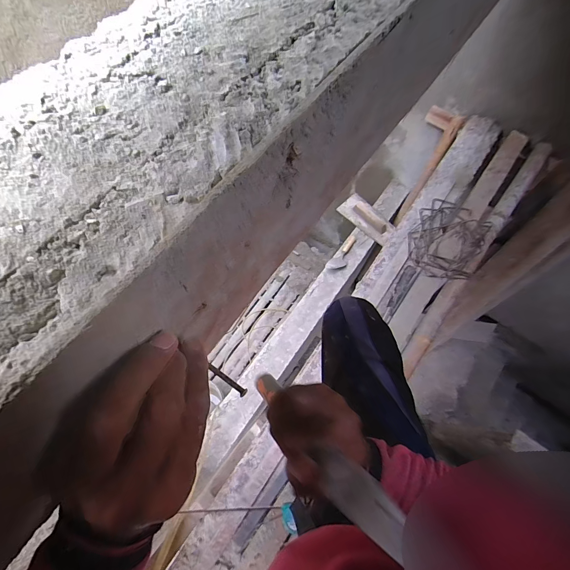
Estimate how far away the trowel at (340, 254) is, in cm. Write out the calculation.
Opposite edges: (355, 236), (328, 269)
Physical span ~ 23.4 cm
Apparent span = sqrt((355 - 328)**2 + (269 - 236)**2) = 43 px
Focal length ~ 310 px
Depth = focal length * physical span / apparent span = 310 * 23.4 / 43 = 168.7 cm
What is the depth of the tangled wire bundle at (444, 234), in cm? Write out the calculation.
Opposite edges: (462, 206), (428, 277)
Physical span ~ 27.7 cm
Apparent span = sqrt((462 - 428)**2 + (277 - 206)**2) = 79 px
Depth = focal length * physical span / apparent span = 310 * 27.7 / 79 = 108.7 cm
